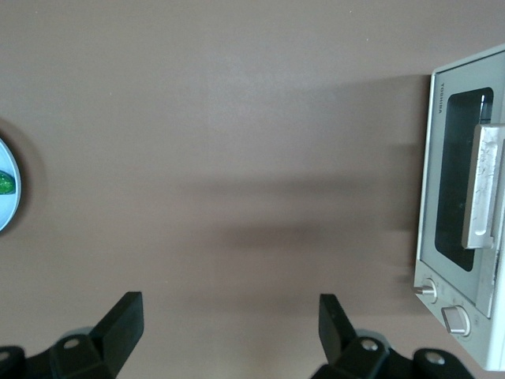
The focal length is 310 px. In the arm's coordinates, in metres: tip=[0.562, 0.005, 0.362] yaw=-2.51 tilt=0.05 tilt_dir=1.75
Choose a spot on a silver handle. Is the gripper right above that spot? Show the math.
Silver handle: pixel (485, 186)
Where the gripper would land: (255, 183)
Offset right in the image ≈ 0.245 m
Offset up in the image ≈ 0.024 m
Image right, in the arm's axes = (cos(yaw), sin(yaw)) = (cos(-2.51), sin(-2.51)) = (-0.807, -0.590)
Image up, in the arm's axes = (-sin(yaw), cos(yaw)) = (0.590, -0.807)
Move = offset right × image right + offset up × image up = 0.245 × (-0.807, -0.590) + 0.024 × (0.590, -0.807) = (-0.184, -0.164) m
Goal = tip + move = (0.562, 0.005) + (-0.184, -0.164) = (0.378, -0.159) m
Length of the move = √((-0.184)² + (-0.164)²) = 0.246 m
Lined up (within 0.02 m)? 0.246 ≥ 0.02, so no
